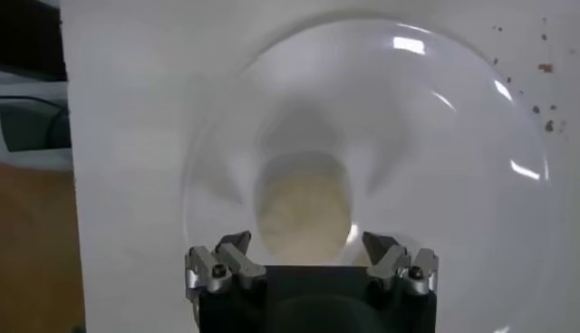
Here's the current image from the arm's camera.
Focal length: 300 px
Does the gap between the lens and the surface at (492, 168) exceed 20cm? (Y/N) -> Y
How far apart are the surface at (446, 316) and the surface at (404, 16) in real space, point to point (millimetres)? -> 280
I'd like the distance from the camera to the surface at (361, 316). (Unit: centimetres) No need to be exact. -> 12
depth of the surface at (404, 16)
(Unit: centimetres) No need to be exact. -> 27
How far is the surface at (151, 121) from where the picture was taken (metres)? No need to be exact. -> 0.26
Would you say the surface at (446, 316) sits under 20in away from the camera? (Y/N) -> Y
